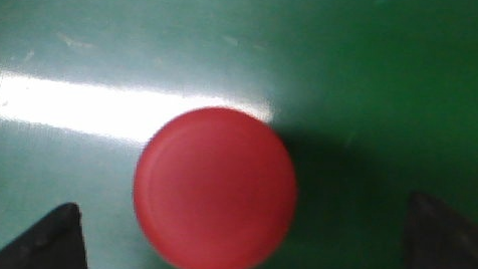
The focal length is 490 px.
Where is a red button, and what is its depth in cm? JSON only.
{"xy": [215, 184], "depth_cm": 12.0}
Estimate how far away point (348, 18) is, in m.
0.190
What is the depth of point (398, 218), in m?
0.183
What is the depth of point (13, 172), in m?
0.188
